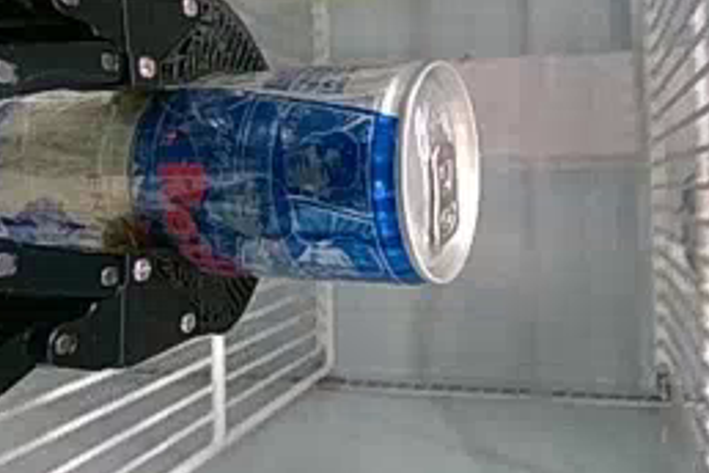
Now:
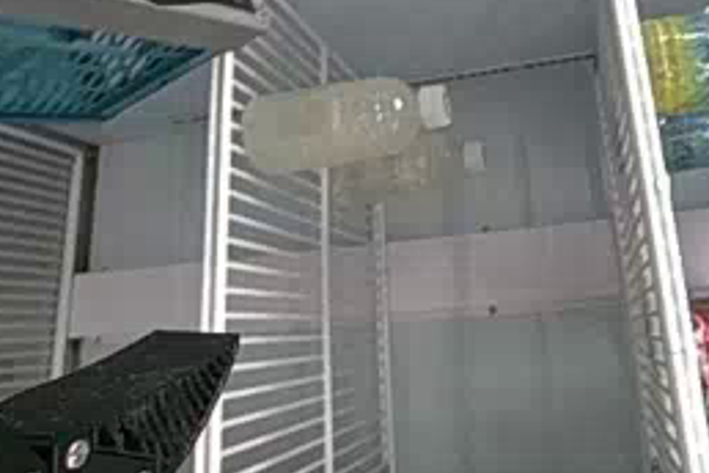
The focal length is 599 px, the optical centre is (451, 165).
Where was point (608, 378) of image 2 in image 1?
[612, 259]
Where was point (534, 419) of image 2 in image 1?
[512, 304]
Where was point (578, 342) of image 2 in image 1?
[577, 212]
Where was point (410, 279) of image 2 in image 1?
hidden
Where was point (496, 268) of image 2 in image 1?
[475, 110]
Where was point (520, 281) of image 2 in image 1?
[507, 130]
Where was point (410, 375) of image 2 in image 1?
hidden
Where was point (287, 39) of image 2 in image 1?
out of view
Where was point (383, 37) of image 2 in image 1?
out of view
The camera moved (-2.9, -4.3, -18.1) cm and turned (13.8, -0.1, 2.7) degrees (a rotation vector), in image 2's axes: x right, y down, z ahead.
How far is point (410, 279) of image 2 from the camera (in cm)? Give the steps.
Match in image 1: hidden, so can't triangulate
Estimated depth ~ 70.6 cm
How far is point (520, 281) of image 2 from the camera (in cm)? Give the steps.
Match in image 1: (507, 130)
Lens distortion: small
Without the rotation = (507, 130) rotated by (-13.8, 0.1, -2.7) degrees = (511, 273)
Shift in x = 511 - 520 = -9 px, too small to triangulate
Estimated depth ~ 67.5 cm
